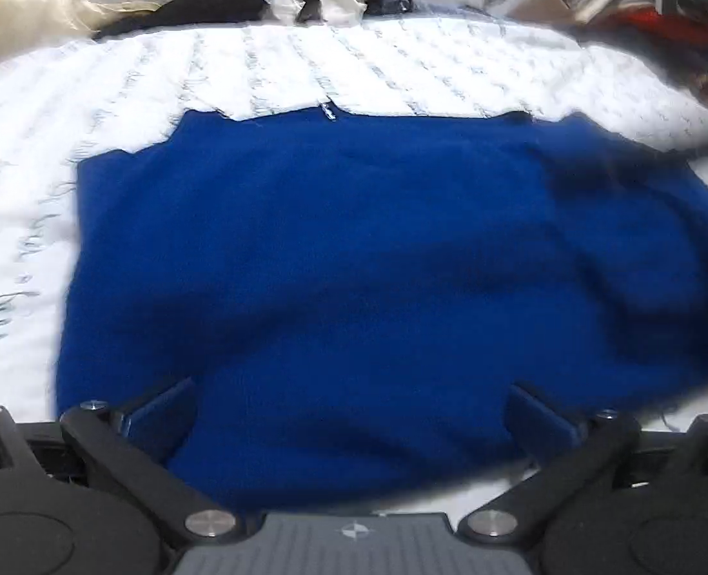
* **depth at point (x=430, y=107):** 40.2 centimetres.
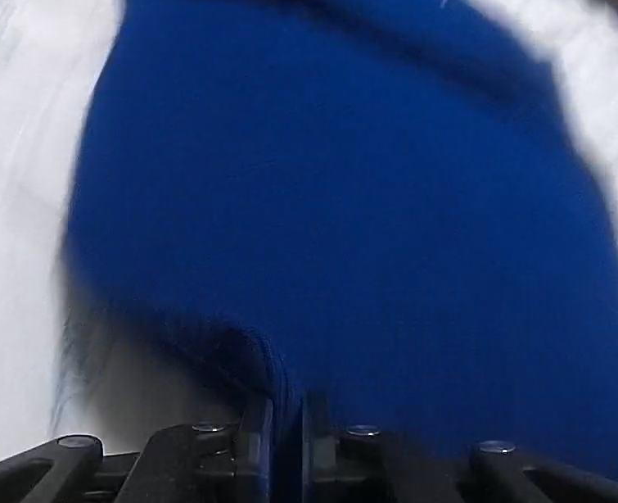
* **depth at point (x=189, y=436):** 9.9 centimetres.
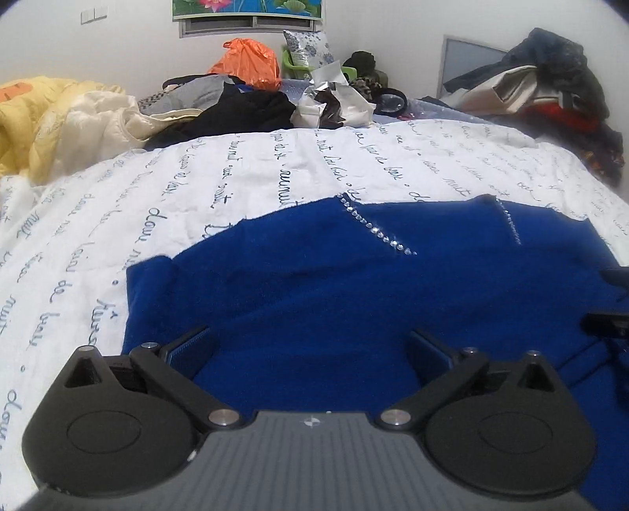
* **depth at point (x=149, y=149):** 43.0 centimetres.
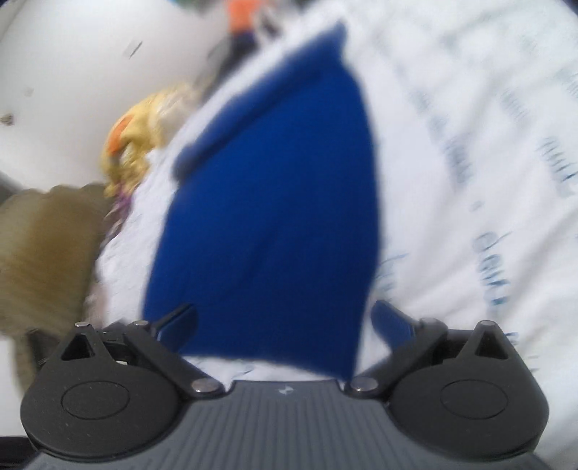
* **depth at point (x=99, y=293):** 83.1 centimetres.
